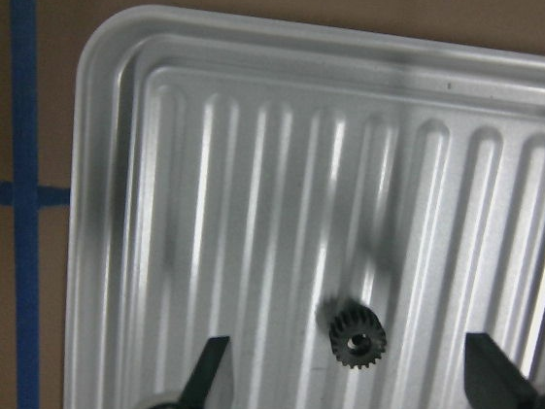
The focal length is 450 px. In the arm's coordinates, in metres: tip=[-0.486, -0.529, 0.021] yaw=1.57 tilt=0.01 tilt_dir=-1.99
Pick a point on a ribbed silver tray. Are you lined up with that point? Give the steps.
Ribbed silver tray: at (108, 150)
Going straight down, the gripper lands at: (344, 337)
Gap right in the picture ≈ -0.087 m
Gap up in the picture ≈ 0.072 m
Picture right, in the arm's axes = (cos(yaw), sin(yaw)) = (cos(1.57), sin(1.57)) = (0.001, 1.000)
Picture up, in the arm's axes = (-sin(yaw), cos(yaw)) = (-1.000, 0.001)
Move = gap right · picture right + gap up · picture up = -0.087 · (0.001, 1.000) + 0.072 · (-1.000, 0.001) = (-0.072, -0.087) m
Goal = tip + move = (-0.486, -0.529) + (-0.072, -0.087) = (-0.558, -0.616) m
Length of the move = √((-0.072)² + (-0.087)²) = 0.113 m
Lined up (within 0.02 m)? 0.113 ≥ 0.02, so no
